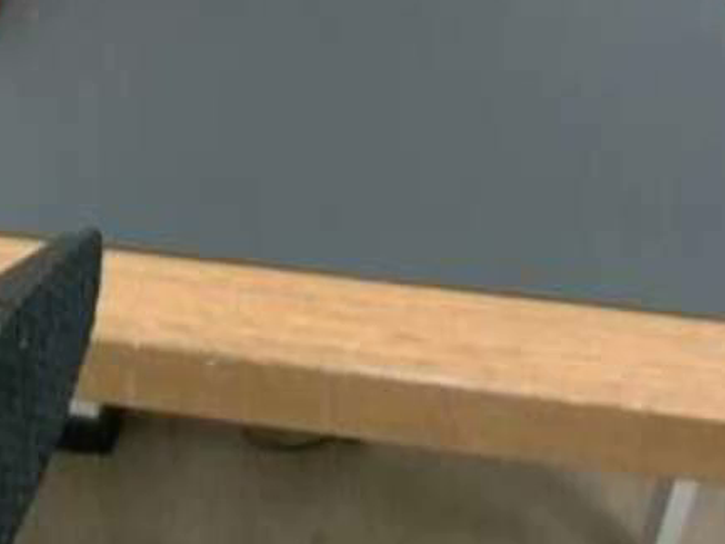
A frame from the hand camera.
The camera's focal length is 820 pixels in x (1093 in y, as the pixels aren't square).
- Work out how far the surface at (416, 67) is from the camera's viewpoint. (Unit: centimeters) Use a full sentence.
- The distance from the camera to the surface at (416, 67) comes out to 36.7 centimeters.
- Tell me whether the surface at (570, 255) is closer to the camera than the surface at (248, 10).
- yes
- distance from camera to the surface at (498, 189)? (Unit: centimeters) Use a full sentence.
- The z-distance from the camera to the surface at (498, 189) is 30.0 centimeters.
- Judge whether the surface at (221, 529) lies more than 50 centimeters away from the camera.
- yes
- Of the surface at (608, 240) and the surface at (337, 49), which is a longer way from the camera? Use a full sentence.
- Comparing how far the surface at (608, 240) and the surface at (337, 49) are from the camera, the farther is the surface at (337, 49).
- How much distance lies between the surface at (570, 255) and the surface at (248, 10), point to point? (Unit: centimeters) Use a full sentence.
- The distance separating the surface at (570, 255) and the surface at (248, 10) is roughly 20.7 centimeters.
